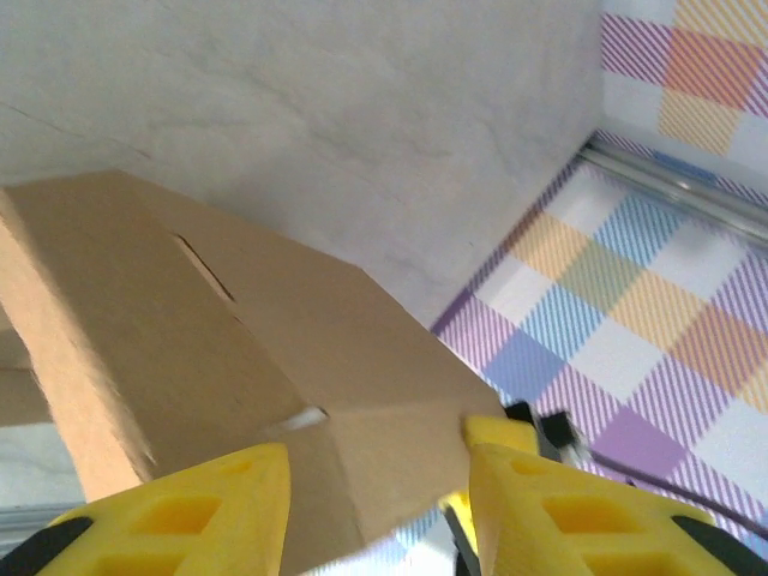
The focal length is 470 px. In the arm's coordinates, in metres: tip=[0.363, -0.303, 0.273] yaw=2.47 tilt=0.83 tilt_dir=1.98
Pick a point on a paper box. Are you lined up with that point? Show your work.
Paper box: at (190, 336)
Where the gripper would land if lowered vertically: (4, 88)
Gap right in the picture ≈ -0.006 m, ignoring height (the point only appears right of the landing spot because of the viewpoint)
Gap up in the picture ≈ -0.024 m
Picture right, in the arm's axes = (cos(yaw), sin(yaw)) = (cos(2.47), sin(2.47)) = (-0.783, 0.622)
Picture up, in the arm's axes = (-sin(yaw), cos(yaw)) = (-0.622, -0.783)
Move = gap right × picture right + gap up × picture up = -0.006 × (-0.783, 0.622) + (-0.024) × (-0.622, -0.783) = (0.020, 0.015) m
Goal = tip + move = (0.363, -0.303) + (0.020, 0.015) = (0.383, -0.288) m
Distance to move = √(0.020² + 0.015²) = 0.025 m
Lined up (within 0.02 m)? 0.025 ≥ 0.02, so no
